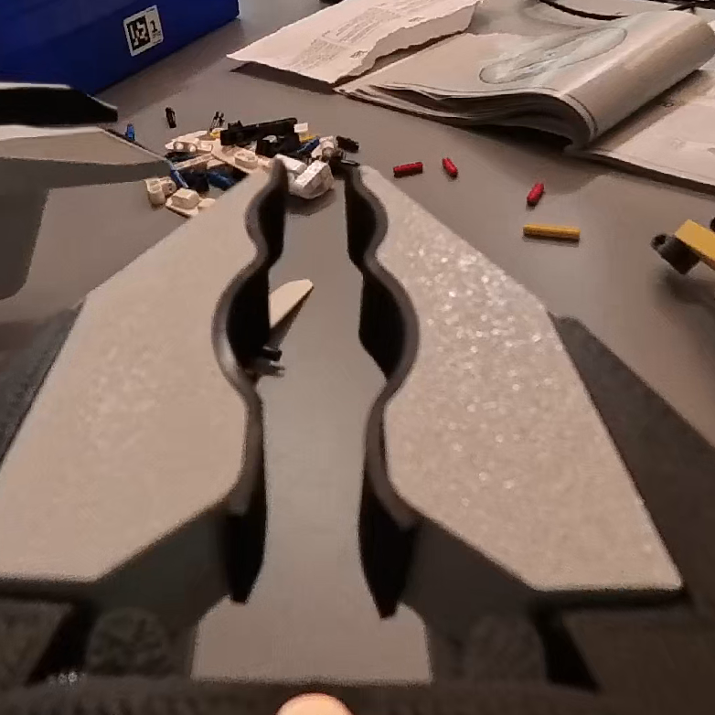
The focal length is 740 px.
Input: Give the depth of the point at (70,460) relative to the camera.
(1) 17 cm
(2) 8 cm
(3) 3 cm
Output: 2
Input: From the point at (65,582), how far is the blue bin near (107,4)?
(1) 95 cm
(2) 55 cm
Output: 2
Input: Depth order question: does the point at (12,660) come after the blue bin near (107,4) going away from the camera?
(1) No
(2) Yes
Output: 1
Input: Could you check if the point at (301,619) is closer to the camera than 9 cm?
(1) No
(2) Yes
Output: 1
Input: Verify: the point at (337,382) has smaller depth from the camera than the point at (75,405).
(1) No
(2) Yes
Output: 1
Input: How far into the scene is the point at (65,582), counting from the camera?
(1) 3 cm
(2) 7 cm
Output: 2
